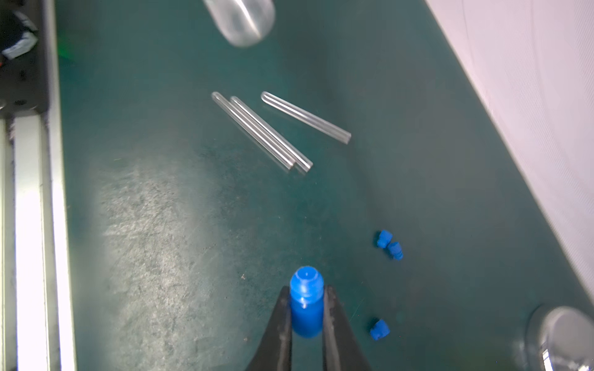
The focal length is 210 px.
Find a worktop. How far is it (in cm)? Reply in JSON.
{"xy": [161, 225], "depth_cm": 24.8}
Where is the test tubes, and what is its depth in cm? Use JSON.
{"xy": [271, 133], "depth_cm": 31.9}
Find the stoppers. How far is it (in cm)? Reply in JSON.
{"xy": [384, 238], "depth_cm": 30.6}
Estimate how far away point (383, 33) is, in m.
0.460
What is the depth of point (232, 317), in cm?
23.8
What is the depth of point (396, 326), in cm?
28.0
